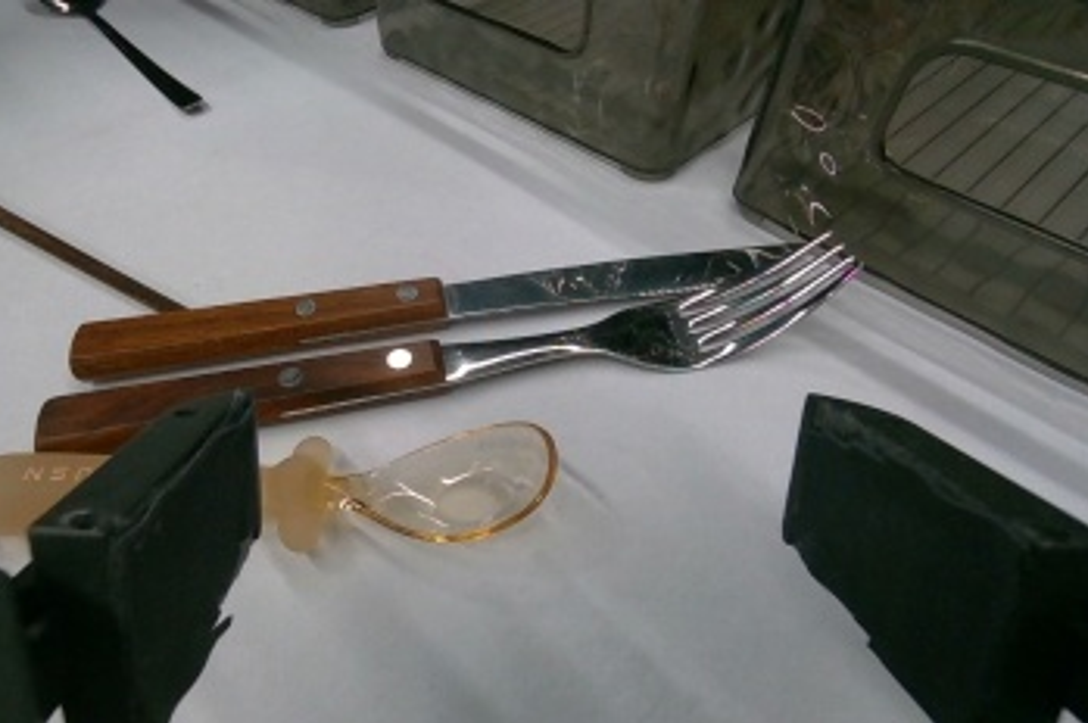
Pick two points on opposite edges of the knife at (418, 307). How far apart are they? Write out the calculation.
Actual size ~ 18.8 cm
Edge pixels: (68, 354), (770, 261)
Apparent size = sqrt((770 - 68)**2 + (354 - 261)**2) = 708 px
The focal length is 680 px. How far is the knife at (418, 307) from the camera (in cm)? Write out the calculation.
Distance = focal length * actual size / apparent size = 680 * 18.8 / 708 = 18.1 cm
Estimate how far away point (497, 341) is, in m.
0.172
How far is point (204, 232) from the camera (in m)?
0.217
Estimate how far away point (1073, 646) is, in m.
0.061
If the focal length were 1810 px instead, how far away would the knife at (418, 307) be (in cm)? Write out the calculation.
Distance = focal length * actual size / apparent size = 1810 * 18.8 / 708 = 48.1 cm
